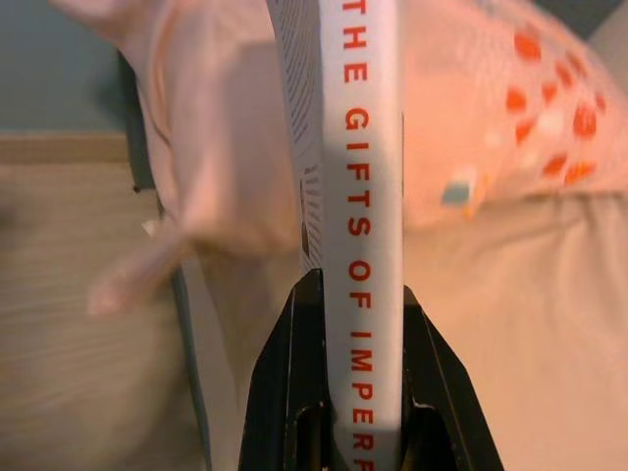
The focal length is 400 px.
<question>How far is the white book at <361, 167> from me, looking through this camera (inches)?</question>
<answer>Estimated at 2.5 inches.</answer>
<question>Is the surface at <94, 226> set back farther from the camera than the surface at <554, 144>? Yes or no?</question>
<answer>yes</answer>
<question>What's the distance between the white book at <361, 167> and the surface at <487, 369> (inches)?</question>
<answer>About 11.4 inches.</answer>
